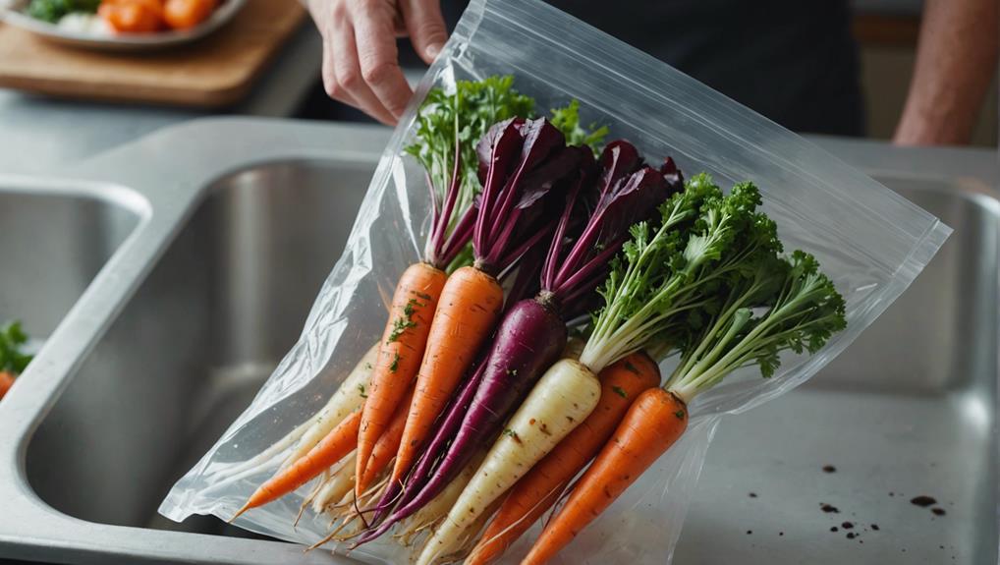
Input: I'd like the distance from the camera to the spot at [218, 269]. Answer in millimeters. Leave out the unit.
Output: 1263
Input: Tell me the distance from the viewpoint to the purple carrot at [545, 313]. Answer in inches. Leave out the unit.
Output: 36.5
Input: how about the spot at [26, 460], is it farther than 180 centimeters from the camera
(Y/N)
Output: N
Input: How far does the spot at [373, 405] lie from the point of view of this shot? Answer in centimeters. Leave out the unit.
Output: 95.0
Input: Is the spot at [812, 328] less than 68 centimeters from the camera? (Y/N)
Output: N
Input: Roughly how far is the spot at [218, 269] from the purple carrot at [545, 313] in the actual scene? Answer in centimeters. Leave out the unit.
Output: 42.1
